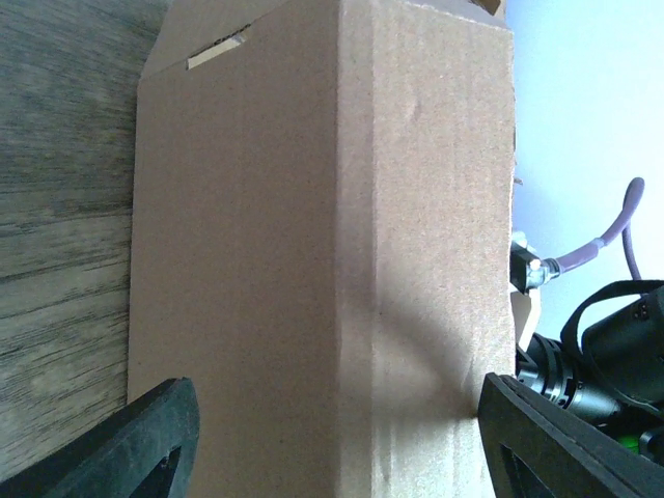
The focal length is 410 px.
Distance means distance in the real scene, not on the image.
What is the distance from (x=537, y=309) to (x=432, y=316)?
198mm

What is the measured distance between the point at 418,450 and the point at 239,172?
0.252ft

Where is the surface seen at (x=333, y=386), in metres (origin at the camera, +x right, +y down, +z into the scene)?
(-0.001, 0.027, 0.082)

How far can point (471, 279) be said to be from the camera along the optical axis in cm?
9.5

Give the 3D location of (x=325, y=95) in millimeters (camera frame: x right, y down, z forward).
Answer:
(-2, -32, 84)

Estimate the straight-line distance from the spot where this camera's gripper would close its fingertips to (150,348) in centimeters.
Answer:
6.8

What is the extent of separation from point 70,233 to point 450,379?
0.397 feet

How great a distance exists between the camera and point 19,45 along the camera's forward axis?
0.117m

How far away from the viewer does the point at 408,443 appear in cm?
8.7

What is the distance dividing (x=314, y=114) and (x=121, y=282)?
9.9 centimetres

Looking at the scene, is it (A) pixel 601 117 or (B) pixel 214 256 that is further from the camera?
(A) pixel 601 117

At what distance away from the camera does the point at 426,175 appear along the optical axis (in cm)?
9.0

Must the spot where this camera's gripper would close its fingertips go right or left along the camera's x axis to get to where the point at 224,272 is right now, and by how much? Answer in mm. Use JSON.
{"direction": "left", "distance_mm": 29}

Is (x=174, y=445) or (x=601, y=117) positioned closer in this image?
(x=174, y=445)

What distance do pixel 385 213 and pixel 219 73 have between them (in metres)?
0.060

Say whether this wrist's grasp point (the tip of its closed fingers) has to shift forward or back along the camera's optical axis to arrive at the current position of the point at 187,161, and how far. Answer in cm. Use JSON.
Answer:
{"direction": "forward", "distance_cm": 2.1}

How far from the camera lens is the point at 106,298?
137 mm

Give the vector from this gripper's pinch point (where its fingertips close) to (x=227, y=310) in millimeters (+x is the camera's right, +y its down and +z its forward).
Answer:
(-28, -20, 8)

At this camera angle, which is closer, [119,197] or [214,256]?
[214,256]

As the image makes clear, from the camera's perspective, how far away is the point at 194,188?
11.3 centimetres

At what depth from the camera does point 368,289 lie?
0.084m

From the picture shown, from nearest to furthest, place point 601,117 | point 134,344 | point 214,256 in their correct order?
point 214,256
point 134,344
point 601,117

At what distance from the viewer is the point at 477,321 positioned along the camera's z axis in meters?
0.096

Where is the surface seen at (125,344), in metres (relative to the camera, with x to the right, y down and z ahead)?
(-0.075, 0.033, 0.142)

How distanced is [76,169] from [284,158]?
3.24 inches

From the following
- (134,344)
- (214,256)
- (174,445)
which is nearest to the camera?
(174,445)

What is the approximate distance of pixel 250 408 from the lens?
0.318ft
